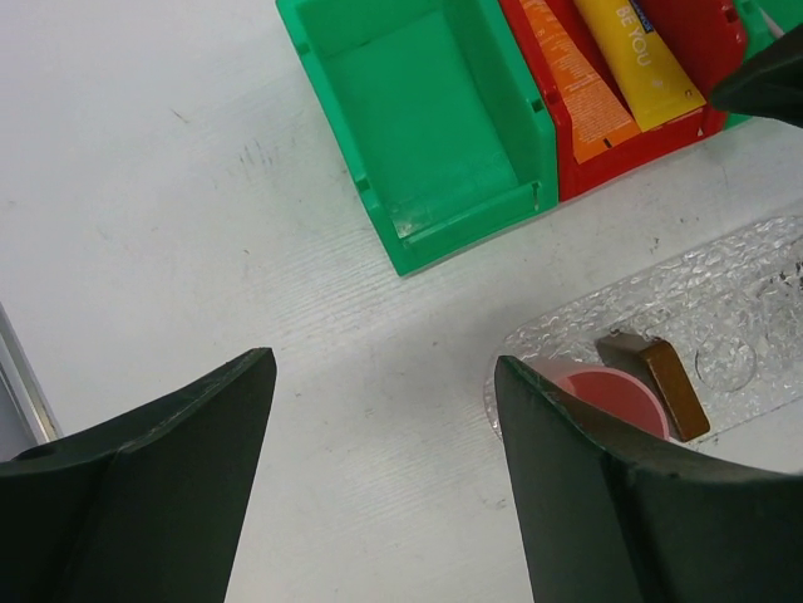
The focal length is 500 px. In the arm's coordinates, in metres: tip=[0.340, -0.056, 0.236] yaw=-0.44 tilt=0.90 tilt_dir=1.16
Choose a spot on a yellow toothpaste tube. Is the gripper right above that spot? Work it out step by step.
Yellow toothpaste tube: pixel (659, 91)
Where the gripper would land: (406, 334)
Offset right in the image ≈ 0.165 m
Offset up in the image ≈ 0.161 m
Image right, in the arm's axes = (cos(yaw), sin(yaw)) = (cos(-0.44), sin(-0.44)) = (0.905, -0.426)
Image up, in the arm's axes = (-sin(yaw), cos(yaw)) = (0.426, 0.905)
Move = offset right * image right + offset up * image up = 0.165 * (0.905, -0.426) + 0.161 * (0.426, 0.905) = (0.218, 0.075) m
Target = tip + move = (0.340, -0.056) + (0.218, 0.075) = (0.558, 0.019) m
Distance to move = sqrt(0.218^2 + 0.075^2) = 0.231 m
Lined up (within 0.02 m)? 0.231 >= 0.02, so no
